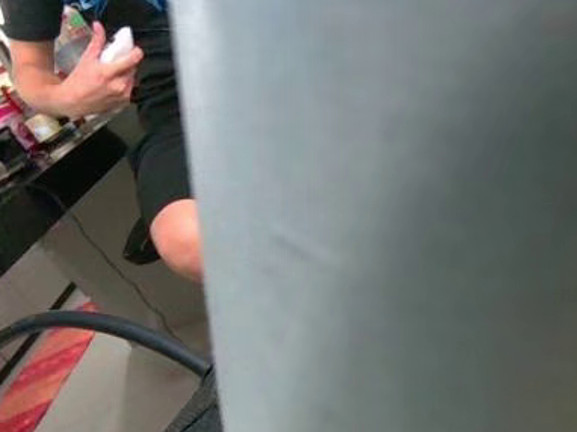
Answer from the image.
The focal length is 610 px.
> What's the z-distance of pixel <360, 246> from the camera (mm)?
Roughly 48 mm from the viewpoint.
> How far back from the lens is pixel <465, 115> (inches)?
About 1.7 in from the camera.
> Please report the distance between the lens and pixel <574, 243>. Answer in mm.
The camera is 44 mm from pixel <574, 243>.
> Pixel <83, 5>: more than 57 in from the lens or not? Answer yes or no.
no
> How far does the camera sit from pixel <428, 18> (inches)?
Roughly 1.7 in from the viewpoint.
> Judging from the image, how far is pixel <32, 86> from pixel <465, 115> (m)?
Straight line: 1.148 m.
